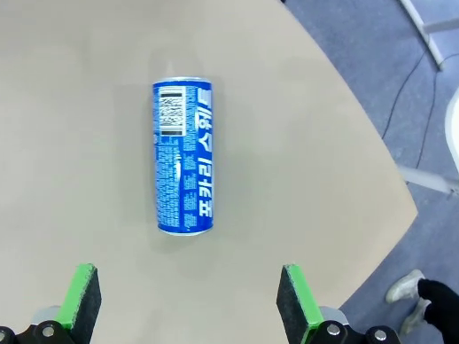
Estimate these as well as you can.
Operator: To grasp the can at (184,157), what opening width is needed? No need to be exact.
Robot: approximately 49 mm
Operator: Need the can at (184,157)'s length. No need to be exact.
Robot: approximately 129 mm
